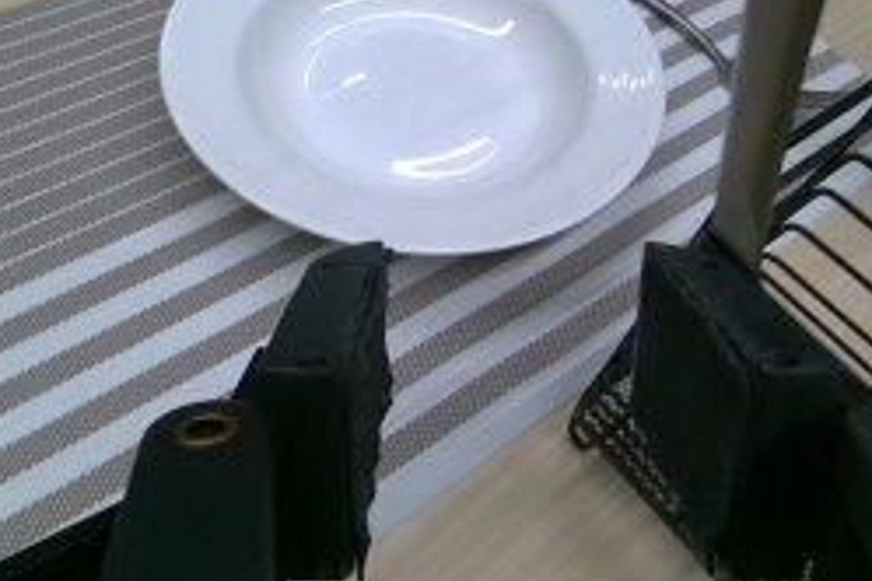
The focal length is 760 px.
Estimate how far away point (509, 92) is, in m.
0.350
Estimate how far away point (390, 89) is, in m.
0.342
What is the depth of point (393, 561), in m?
0.241
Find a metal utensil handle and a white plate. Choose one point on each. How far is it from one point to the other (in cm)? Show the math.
Metal utensil handle: pixel (789, 43), depth ≈ 11.4 cm
White plate: pixel (411, 61), depth ≈ 35.4 cm
Difference in the image plane ≈ 9.4 cm
Depth difference = 35.4 - 11.4 = 24.0 cm
Total distance = sqrt(difference in the image plane^2 + depth difference^2) = sqrt(9.4^2 + 24.0^2) = 25.8 cm
